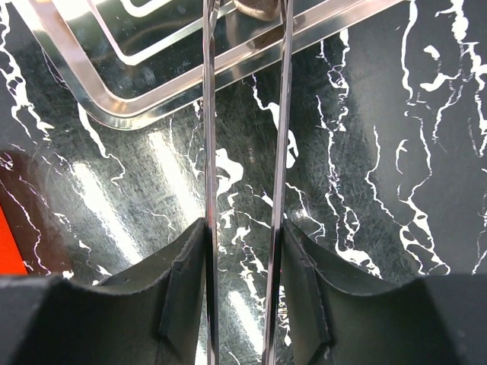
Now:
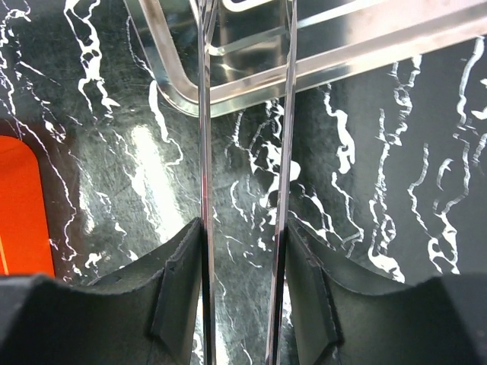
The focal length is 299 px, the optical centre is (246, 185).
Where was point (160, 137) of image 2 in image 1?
[100, 153]
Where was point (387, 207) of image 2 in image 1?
[345, 198]
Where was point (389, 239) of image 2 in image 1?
[353, 231]
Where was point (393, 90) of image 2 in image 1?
[325, 73]
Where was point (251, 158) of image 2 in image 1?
[191, 163]
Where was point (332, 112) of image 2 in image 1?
[264, 106]
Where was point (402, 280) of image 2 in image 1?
[379, 274]
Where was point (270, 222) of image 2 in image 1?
[225, 225]
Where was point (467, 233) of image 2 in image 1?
[440, 216]
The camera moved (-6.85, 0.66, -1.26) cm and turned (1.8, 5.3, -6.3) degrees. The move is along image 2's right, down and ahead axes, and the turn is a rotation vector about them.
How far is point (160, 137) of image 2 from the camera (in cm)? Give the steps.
In image 1: (100, 153)
Lens distortion: small
With the camera's turn undone = (100, 153) rotated by (-1.8, -5.3, 6.3) degrees = (69, 143)
Parallax in x = 69 − 160 = -91 px
Pixels from centre = 69 − 246 = -177 px
Depth = (focal length × move right − pixels from centre × move ahead) ÷ parallax = (299 × (-6.85) − (-177) × (-1.26)) ÷ (-91) = (-2048.15 − 223.02) ÷ (-91) = -2271.17 ÷ (-91) = 25.0 cm
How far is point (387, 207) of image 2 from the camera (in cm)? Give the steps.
In image 1: (345, 198)
Lens distortion: small
With the camera's turn undone = (345, 198) rotated by (-1.8, -5.3, 6.3) degrees = (313, 216)
Parallax in x = 313 − 387 = -74 px
Pixels from centre = 313 − 246 = 67 px
Depth = (focal length × move right − pixels from centre × move ahead) ÷ parallax = (299 × (-6.85) − 67 × (-1.26)) ÷ (-74) = (-2048.15 − (-84.42)) ÷ (-74) = -1963.73 ÷ (-74) = 26.5 cm
